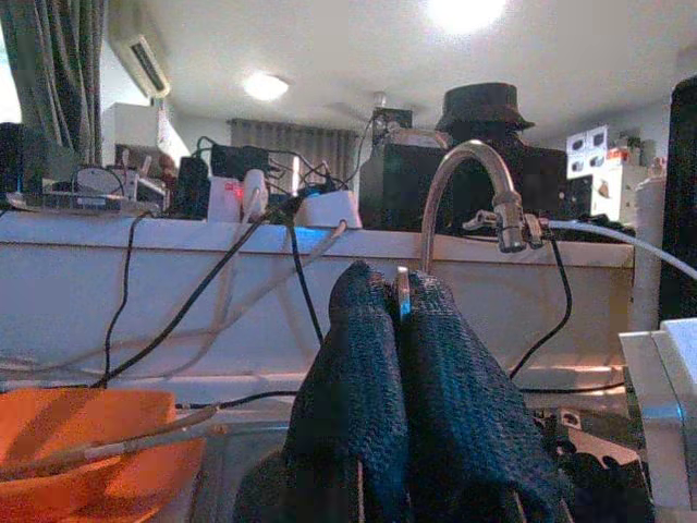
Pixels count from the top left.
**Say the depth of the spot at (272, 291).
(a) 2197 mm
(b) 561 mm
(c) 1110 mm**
(b)

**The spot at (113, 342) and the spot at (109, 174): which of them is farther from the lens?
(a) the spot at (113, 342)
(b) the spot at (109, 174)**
(b)

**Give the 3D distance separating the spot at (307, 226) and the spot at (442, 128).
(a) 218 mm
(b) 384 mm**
(b)

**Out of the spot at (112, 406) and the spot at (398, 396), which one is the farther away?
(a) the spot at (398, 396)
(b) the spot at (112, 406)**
(b)

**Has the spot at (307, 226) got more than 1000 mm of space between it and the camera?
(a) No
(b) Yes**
(a)

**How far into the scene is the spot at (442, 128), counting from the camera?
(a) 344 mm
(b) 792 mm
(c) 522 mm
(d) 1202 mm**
(b)

